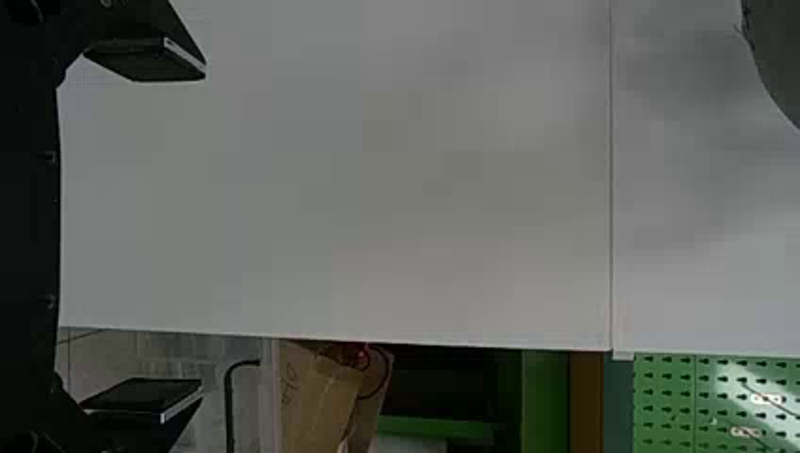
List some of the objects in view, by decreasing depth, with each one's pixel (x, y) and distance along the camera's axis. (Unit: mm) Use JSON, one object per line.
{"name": "green pegboard", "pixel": [689, 404], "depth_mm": 1183}
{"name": "cardboard box", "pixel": [327, 404], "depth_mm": 781}

